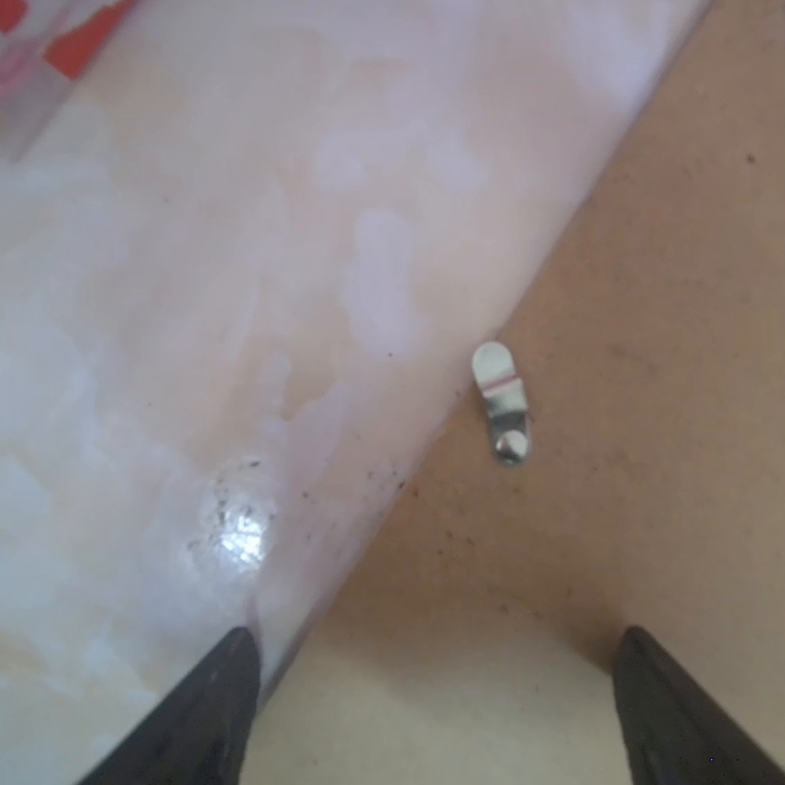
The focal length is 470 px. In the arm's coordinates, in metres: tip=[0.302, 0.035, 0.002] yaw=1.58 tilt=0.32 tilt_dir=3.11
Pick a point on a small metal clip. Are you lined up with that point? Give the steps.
Small metal clip: at (498, 380)
Where the gripper would land: (428, 659)
Error right in the picture ≈ 0.013 m
Error up in the picture ≈ 0.053 m
Picture right, in the arm's axes = (cos(yaw), sin(yaw)) = (cos(1.58), sin(1.58)) = (-0.009, 1.000)
Picture up, in the arm's axes = (-sin(yaw), cos(yaw)) = (-1.000, -0.009)
Move = error right × picture right + error up × picture up = 0.013 × (-0.009, 1.000) + 0.053 × (-1.000, -0.009) = (-0.053, 0.013) m
New position = tip + move = (0.302, 0.035) + (-0.053, 0.013) = (0.249, 0.048) m
Length of the move = √((-0.053)² + 0.013²) = 0.055 m
Lined up (within 0.02 m)? 0.055 ≥ 0.02, so no
